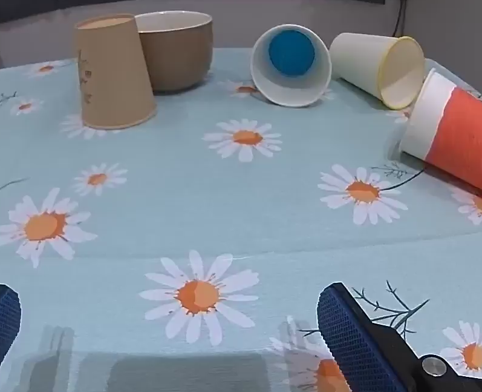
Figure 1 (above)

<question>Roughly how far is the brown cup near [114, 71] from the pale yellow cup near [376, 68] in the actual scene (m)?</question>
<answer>0.237</answer>
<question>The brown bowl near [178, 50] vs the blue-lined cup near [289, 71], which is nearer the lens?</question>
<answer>brown bowl</answer>
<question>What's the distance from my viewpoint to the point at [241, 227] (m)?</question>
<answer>0.207</answer>
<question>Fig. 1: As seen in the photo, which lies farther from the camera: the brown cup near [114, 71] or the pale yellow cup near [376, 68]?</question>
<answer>pale yellow cup</answer>
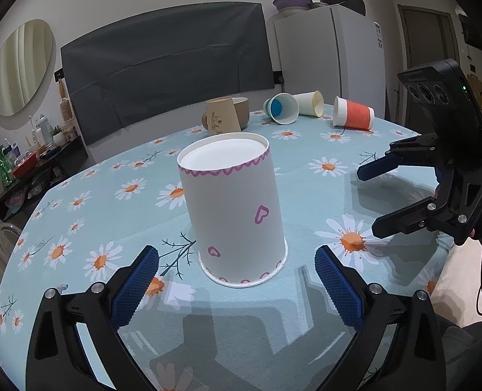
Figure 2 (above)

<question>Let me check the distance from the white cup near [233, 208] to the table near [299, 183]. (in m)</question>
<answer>0.149</answer>
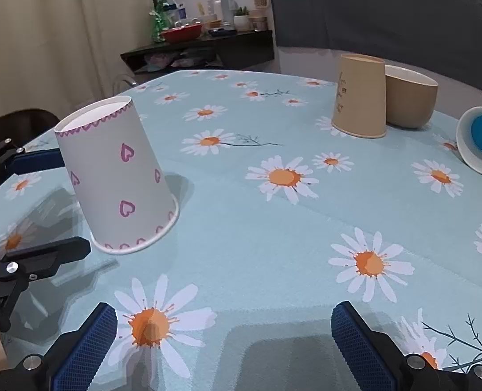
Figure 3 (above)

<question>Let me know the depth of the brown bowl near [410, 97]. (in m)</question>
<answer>0.262</answer>
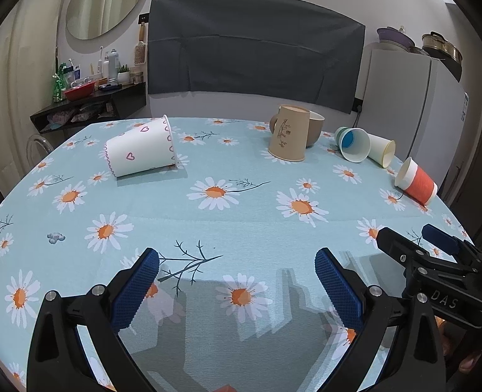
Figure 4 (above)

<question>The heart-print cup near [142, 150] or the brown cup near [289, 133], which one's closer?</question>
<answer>heart-print cup</answer>
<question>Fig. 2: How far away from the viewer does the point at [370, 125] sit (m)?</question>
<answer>0.342</answer>
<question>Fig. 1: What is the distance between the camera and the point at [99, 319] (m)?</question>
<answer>0.153</answer>
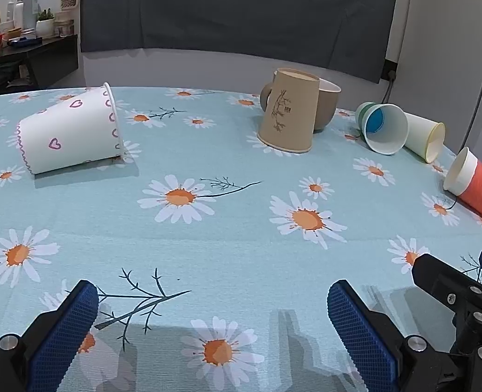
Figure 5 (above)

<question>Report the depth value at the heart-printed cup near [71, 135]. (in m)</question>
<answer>0.201</answer>
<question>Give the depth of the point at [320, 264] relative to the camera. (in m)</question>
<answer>0.191</answer>
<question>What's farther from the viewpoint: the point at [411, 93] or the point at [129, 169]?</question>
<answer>point at [411, 93]</answer>
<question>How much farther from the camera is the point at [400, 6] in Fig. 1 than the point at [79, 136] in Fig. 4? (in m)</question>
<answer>0.581</answer>
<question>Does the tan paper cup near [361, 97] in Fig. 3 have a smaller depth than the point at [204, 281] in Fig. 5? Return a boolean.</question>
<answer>False</answer>
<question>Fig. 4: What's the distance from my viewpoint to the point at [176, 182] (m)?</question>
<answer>0.237</answer>
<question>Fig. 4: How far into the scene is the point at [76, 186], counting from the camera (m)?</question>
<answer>0.202</answer>
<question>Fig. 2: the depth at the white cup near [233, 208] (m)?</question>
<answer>0.099</answer>
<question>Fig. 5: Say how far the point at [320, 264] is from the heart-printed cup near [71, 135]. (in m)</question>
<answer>0.217</answer>
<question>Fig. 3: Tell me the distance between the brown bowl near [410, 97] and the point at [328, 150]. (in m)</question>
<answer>0.135</answer>
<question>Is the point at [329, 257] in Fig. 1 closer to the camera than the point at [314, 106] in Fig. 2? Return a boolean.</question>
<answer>True</answer>
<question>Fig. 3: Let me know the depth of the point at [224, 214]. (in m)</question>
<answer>0.195</answer>
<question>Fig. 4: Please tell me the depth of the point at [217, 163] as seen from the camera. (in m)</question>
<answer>0.285</answer>
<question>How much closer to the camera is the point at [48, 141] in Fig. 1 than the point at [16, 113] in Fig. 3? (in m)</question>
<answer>0.250</answer>
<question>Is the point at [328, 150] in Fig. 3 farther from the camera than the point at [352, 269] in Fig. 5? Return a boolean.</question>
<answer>True</answer>
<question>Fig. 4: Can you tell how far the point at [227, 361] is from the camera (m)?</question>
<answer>0.090</answer>
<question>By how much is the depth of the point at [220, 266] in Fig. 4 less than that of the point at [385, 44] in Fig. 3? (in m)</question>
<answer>0.587</answer>
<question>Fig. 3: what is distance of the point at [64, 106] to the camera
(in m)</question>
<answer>1.013</answer>
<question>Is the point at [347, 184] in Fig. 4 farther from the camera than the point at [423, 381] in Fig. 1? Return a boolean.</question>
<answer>True</answer>
